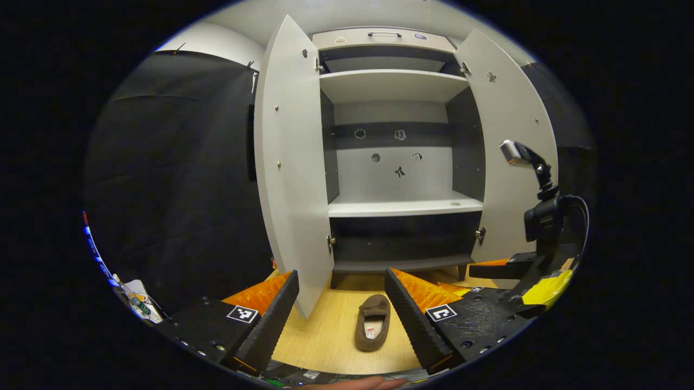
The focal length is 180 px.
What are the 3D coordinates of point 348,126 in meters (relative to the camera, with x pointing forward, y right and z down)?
(0.704, 0.013, -0.354)

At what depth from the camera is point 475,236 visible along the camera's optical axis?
43.5 centimetres

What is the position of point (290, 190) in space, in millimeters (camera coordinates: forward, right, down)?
(277, -92, -13)

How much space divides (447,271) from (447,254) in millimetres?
108

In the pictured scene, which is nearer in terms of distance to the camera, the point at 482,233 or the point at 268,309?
the point at 268,309

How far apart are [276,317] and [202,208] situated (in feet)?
2.747

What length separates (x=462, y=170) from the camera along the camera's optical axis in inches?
22.36

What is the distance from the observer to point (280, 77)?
21.4 centimetres

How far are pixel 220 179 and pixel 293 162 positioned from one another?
2.287 ft

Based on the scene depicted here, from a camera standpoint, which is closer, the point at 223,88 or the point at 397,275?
the point at 397,275

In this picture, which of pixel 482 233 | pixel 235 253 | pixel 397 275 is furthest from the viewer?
pixel 235 253

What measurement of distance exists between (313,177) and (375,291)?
0.458 metres

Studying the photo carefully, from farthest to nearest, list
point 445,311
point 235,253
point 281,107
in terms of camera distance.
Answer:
1. point 235,253
2. point 281,107
3. point 445,311

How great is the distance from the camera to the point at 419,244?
593 millimetres

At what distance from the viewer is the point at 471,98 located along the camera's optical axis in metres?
0.372

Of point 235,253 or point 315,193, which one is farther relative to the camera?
point 235,253

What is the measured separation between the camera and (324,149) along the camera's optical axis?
1.740 ft

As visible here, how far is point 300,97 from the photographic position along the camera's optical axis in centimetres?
30.9

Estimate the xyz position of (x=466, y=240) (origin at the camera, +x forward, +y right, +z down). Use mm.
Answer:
(498, 436, 176)

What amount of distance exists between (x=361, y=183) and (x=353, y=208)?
0.963ft

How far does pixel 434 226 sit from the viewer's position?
0.701 meters

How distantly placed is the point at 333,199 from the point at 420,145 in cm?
45.8

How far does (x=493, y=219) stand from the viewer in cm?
35.1
